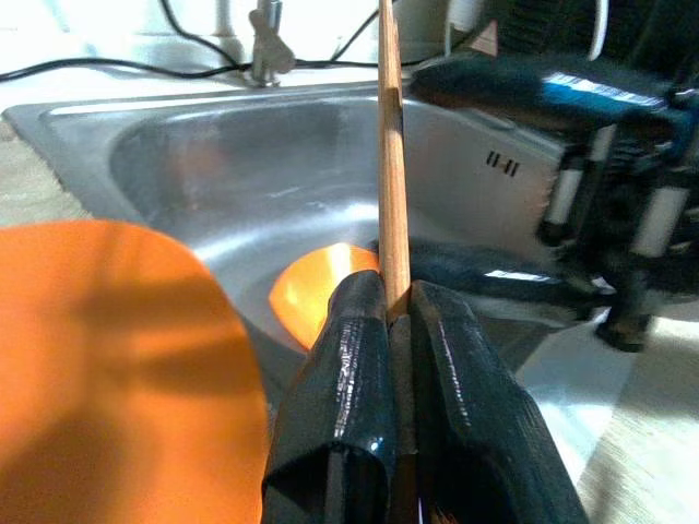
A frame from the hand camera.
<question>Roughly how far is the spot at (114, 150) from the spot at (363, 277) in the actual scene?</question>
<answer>327 millimetres.</answer>
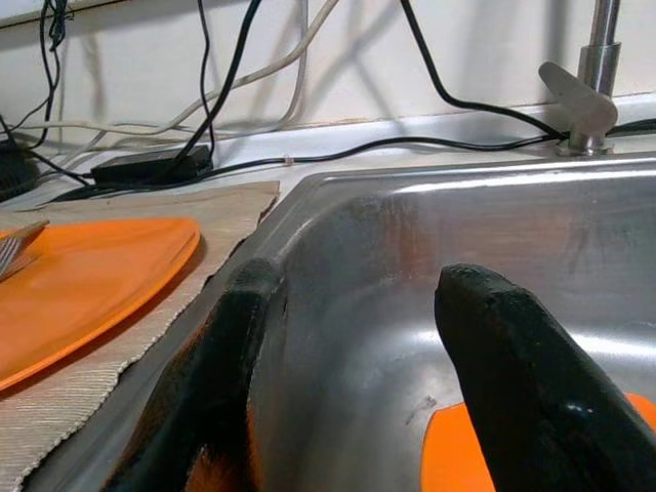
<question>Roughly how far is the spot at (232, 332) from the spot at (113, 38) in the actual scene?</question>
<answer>548 millimetres.</answer>
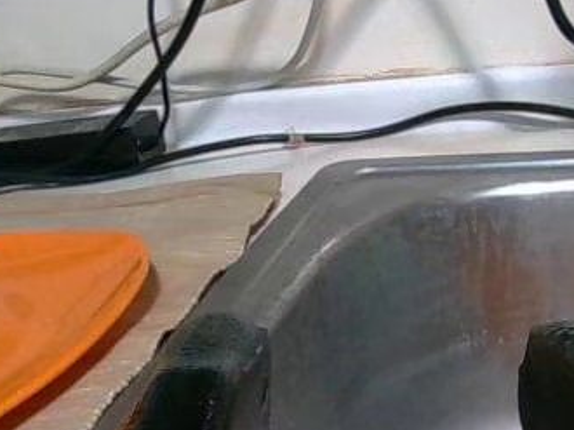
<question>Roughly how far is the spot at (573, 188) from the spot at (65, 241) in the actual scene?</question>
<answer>257 millimetres.</answer>
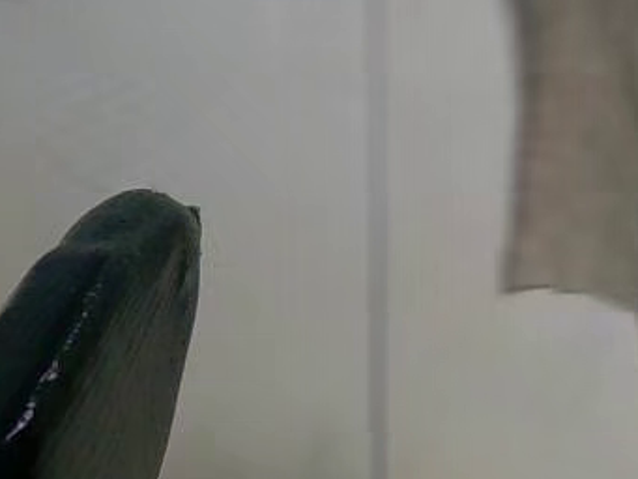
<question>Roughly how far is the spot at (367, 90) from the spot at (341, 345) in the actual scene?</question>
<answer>198 millimetres.</answer>
